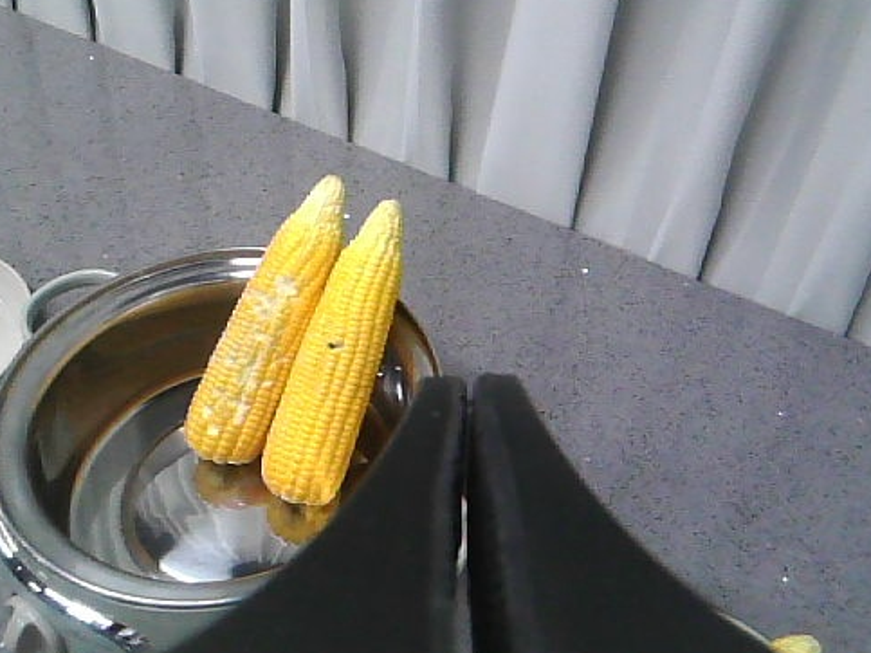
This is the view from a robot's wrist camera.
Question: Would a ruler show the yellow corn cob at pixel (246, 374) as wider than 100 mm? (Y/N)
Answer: N

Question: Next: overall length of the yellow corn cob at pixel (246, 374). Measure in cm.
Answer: approximately 17.7 cm

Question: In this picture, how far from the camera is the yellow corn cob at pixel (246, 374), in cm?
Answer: approximately 51.8 cm

